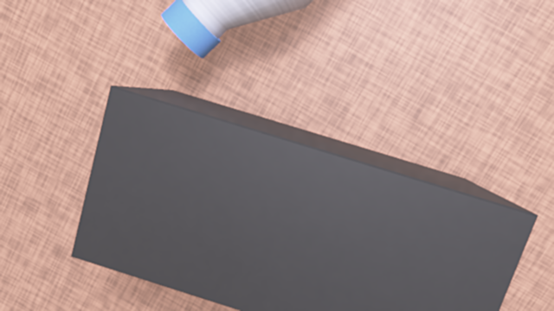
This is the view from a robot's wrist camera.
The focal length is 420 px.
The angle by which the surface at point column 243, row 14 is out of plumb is 27°.
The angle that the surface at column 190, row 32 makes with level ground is 21°.
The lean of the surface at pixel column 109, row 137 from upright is 90°.
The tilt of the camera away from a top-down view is 9°.
